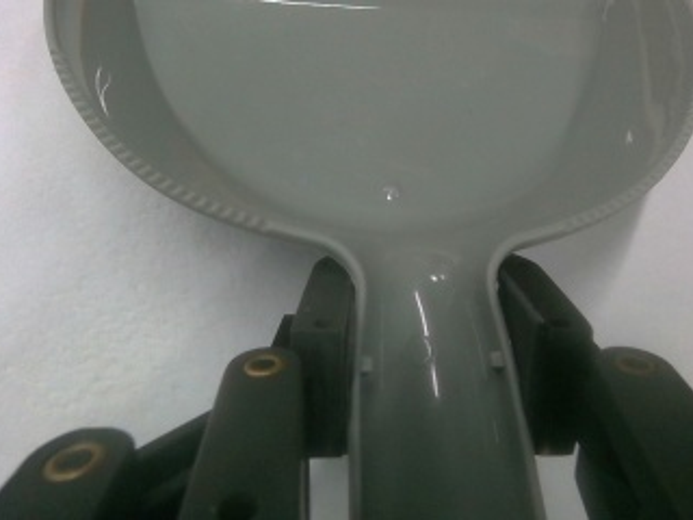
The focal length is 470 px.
**Question:** How far away from the viewer does the white tabletop at (50, 284) sit? Tell me briefly.
**Answer:** Depth: 0.130 metres.

**Question:** From this vantage point, how far off is the spot at (665, 456)? Tell me briefly.
**Answer:** I'd estimate 0.050 metres.

**Question:** Where along the depth axis is the spot at (663, 245), counting from the camera? Tell me briefly.
**Answer:** The camera is 0.141 metres from the spot at (663, 245).

